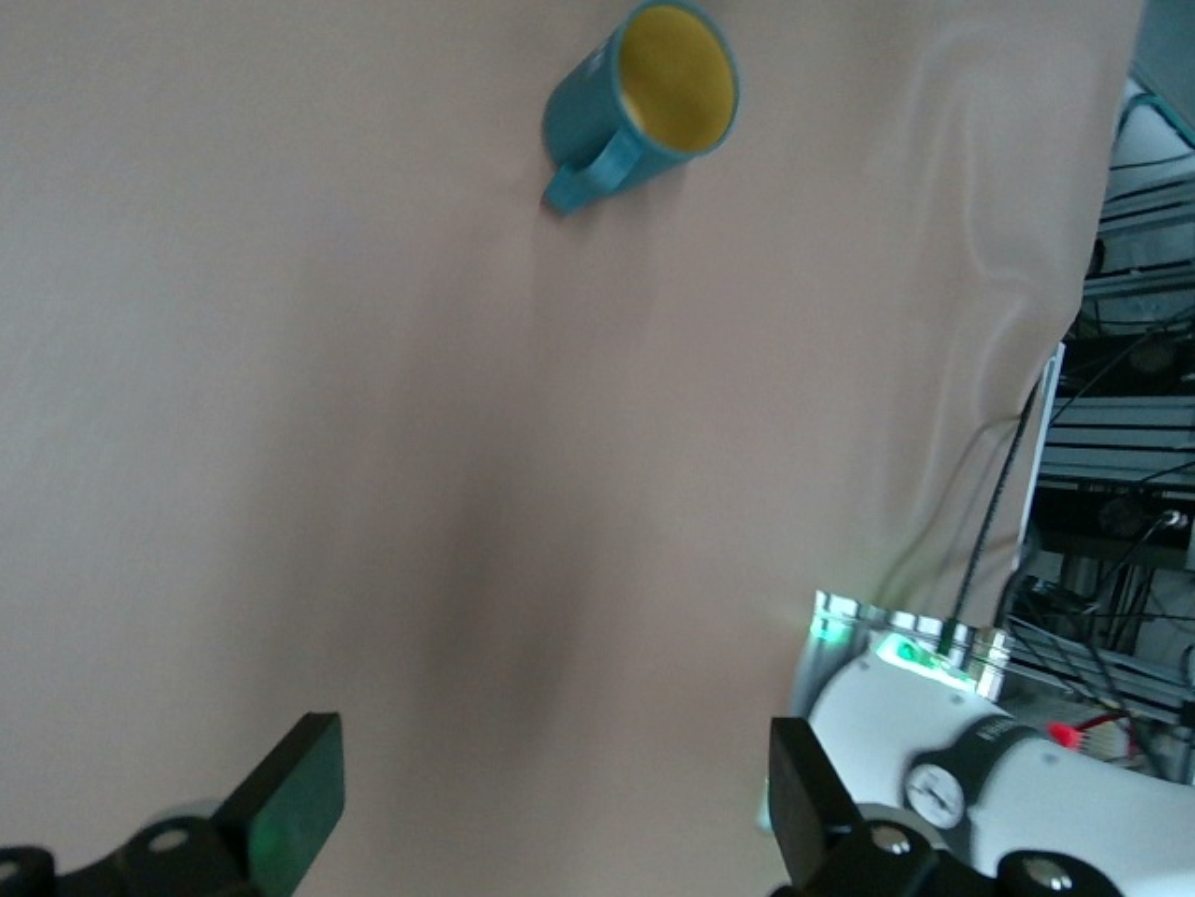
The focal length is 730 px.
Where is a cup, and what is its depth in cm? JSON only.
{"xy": [648, 103], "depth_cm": 41.8}
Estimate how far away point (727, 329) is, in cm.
52.3
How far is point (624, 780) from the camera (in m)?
0.51
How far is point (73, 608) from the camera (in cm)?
34.5
